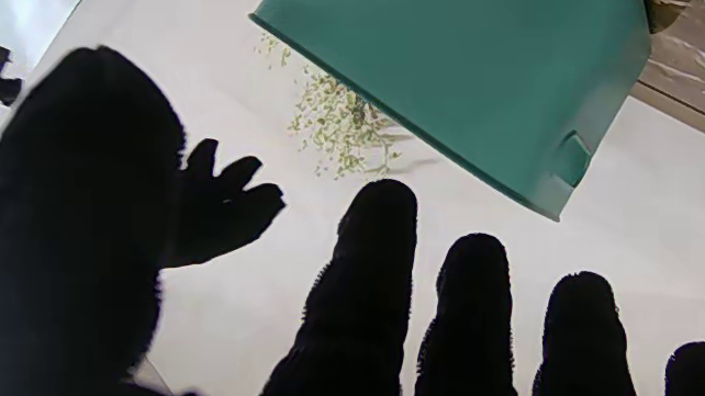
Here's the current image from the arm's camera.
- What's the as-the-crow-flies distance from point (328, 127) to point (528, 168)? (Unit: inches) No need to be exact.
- 20 inches
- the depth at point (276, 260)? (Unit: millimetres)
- 807 millimetres
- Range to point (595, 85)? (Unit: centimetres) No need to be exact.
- 34 centimetres
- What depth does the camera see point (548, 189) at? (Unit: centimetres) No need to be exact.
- 36 centimetres
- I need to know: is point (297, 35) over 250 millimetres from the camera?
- yes
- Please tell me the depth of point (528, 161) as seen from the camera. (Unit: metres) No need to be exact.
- 0.33 metres
